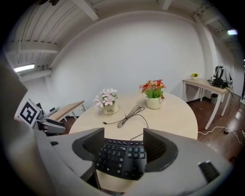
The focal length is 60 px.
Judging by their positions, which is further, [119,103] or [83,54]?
[83,54]

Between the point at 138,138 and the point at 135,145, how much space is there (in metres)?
0.040

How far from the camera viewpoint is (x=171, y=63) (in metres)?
0.939

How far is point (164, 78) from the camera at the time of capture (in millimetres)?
1098

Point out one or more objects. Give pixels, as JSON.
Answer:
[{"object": "keys", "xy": [118, 156]}]

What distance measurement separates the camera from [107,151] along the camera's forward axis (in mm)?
165

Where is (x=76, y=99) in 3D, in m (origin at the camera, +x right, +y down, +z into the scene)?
(-1.622, 0.017, 1.674)

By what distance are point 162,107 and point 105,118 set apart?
1.343 feet

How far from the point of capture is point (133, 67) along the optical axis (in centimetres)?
111.4

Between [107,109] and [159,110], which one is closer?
[159,110]

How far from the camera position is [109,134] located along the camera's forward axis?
0.854 ft

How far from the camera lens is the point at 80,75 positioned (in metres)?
1.329

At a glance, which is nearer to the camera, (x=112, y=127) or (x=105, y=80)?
(x=112, y=127)

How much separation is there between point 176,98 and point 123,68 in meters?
1.094

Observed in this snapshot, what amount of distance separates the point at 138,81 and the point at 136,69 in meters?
0.257

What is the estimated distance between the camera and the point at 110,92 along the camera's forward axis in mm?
390

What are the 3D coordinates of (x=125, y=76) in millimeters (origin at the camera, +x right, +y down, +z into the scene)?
(43, -498, 1207)

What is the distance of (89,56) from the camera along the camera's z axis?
111.0cm
